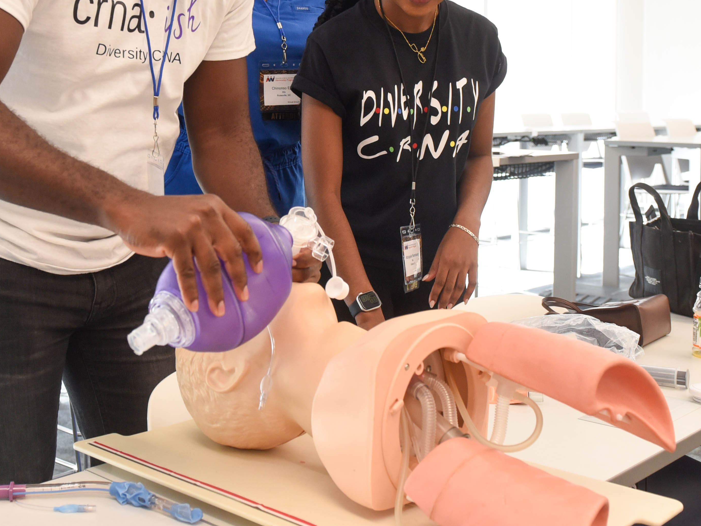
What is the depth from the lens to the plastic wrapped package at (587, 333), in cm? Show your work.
Edge pixels: (524, 318), (641, 354)
True span across the line of sight ≈ 21.0 cm
Span in pixels = √((641 − 524)² + (354 − 318)²) = 122 px
Focal length ≈ 860 px
Depth = focal length × true span ÷ span in pixels = 860 × 21.0 ÷ 122 = 148.0 cm
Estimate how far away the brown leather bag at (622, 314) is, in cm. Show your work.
Edge pixels: (542, 306), (669, 305)
True span across the line of sight ≈ 23.8 cm
Span in pixels = √((669 − 542)² + (306 − 305)²) = 127 px
Depth = focal length × true span ÷ span in pixels = 860 × 23.8 ÷ 127 = 161.2 cm
